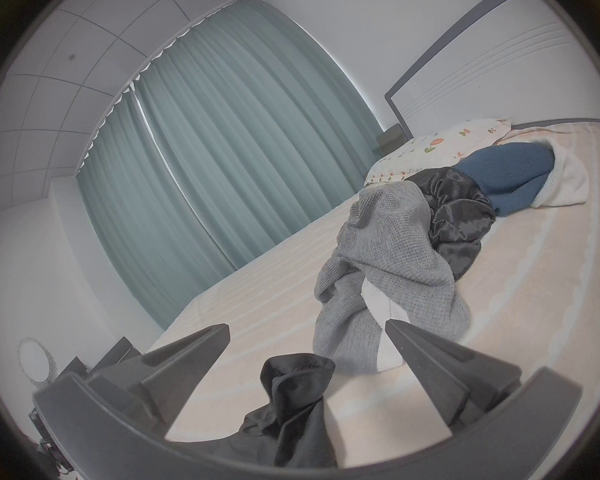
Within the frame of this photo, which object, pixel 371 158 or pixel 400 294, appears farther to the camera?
pixel 371 158

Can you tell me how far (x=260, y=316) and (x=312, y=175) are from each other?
1.148 meters

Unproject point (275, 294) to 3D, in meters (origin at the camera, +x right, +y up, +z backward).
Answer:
(-0.064, -0.143, -0.433)

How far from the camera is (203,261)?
1.462 m

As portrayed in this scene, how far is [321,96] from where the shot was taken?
3.696 ft

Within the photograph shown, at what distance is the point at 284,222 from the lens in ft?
4.493

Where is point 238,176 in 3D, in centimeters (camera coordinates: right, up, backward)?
(-49.6, 50.7, -128.0)

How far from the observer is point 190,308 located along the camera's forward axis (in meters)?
0.955

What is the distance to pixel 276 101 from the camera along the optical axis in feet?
3.656

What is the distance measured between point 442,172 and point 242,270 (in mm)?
1064

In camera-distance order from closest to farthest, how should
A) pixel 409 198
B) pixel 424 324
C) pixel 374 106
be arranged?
pixel 424 324
pixel 409 198
pixel 374 106

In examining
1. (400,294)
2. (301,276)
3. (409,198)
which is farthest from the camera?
(301,276)

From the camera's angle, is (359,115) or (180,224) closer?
(359,115)

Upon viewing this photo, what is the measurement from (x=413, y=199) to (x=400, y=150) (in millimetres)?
816

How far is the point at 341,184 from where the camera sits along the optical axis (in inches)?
51.01

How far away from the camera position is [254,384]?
0.194 m

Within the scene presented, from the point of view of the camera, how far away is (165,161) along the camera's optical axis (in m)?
1.227

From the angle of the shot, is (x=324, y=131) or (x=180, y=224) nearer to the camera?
(x=324, y=131)

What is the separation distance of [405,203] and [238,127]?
1452mm

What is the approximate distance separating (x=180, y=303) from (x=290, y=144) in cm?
198.7

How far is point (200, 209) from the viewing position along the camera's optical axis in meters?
1.345

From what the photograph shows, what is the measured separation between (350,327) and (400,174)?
671 millimetres

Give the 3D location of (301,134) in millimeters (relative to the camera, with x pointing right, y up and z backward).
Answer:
(8, 813, -1194)
